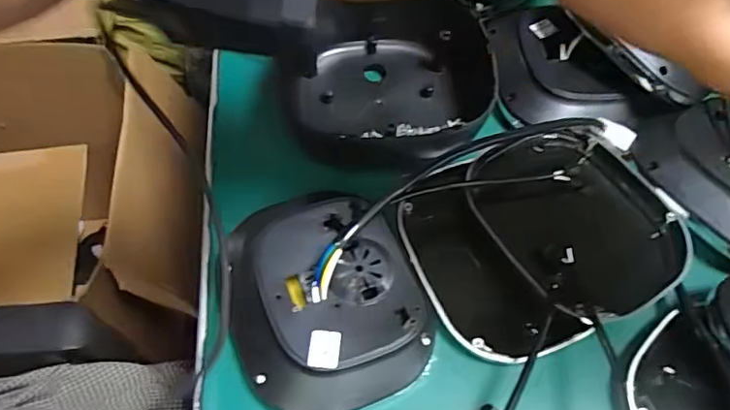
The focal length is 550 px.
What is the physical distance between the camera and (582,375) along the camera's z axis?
33.2cm

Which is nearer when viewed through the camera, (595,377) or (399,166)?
(595,377)

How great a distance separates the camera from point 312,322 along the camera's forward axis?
1.026 feet

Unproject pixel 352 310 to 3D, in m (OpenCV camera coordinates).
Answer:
(-0.007, 0.061, 0.317)

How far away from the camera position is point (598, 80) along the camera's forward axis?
419 millimetres

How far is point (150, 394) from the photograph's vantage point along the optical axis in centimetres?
50.8

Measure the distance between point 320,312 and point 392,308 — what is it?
42 millimetres

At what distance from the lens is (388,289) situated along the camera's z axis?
1.066ft

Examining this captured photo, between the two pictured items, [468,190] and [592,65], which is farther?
[592,65]

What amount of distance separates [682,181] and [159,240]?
79.3cm

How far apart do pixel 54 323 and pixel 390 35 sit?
1.270 feet

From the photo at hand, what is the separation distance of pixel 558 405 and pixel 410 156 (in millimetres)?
186

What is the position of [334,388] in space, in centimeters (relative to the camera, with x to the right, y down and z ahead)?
(-1.7, 10.1, 30.1)

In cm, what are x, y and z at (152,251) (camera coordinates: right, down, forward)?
(-36.1, 7.9, 93.2)

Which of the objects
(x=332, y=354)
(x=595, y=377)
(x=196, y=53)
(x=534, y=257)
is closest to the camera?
(x=332, y=354)

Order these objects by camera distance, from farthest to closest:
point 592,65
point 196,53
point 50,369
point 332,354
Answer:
point 196,53 → point 50,369 → point 592,65 → point 332,354

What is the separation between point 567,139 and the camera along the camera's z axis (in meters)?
0.391

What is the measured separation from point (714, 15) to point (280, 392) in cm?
26.3

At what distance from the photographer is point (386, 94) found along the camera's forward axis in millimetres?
443

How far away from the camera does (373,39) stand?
446mm

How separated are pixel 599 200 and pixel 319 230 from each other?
200mm

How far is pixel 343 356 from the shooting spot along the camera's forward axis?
0.301 metres

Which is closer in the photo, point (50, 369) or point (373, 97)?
point (373, 97)
